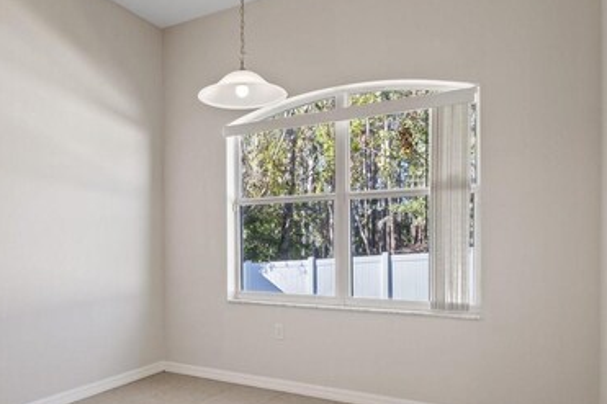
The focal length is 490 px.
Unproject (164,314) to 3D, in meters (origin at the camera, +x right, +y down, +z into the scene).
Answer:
(-1.31, 1.06, 4.34)

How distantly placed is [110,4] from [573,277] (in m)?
3.92

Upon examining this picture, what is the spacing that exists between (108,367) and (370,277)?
223 cm

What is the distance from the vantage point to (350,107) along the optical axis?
3815 mm

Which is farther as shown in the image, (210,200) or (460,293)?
(210,200)

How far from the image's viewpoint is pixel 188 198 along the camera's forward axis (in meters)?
4.33

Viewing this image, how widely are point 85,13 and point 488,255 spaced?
11.3ft

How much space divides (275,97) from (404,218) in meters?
1.52

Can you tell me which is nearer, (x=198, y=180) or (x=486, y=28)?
(x=486, y=28)

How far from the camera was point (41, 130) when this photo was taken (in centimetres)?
332

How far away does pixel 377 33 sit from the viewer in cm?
373

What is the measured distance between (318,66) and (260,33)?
615 millimetres

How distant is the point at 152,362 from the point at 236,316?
0.93 m

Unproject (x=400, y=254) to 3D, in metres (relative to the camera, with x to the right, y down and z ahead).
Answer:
(0.69, 0.40, 3.66)

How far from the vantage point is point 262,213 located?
13.8 ft

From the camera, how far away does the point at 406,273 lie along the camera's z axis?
363 centimetres

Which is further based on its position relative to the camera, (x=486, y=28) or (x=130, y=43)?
(x=130, y=43)

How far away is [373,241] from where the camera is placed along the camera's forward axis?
376 centimetres

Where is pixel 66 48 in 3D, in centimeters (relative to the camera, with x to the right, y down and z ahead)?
(-178, -114, 358)

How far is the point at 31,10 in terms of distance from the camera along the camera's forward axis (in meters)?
3.34

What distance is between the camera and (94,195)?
371 centimetres
